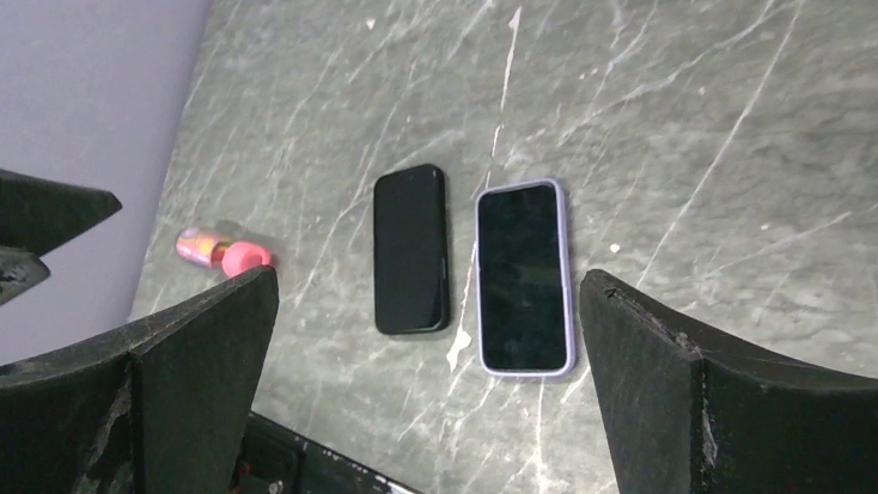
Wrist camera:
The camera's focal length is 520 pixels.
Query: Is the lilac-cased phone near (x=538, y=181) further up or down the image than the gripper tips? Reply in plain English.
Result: The lilac-cased phone near (x=538, y=181) is further up in the image.
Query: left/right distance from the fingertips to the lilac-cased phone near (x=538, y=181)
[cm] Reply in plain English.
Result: Measured left/right from the fingertips, the lilac-cased phone near (x=538, y=181) sits 7.7 cm to the right.
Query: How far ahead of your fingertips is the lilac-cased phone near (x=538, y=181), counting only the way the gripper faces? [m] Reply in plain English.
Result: Measured along the approach axis, the fingertips are short of the lilac-cased phone near (x=538, y=181) by 0.207 m.
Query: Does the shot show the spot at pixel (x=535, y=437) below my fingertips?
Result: Yes.
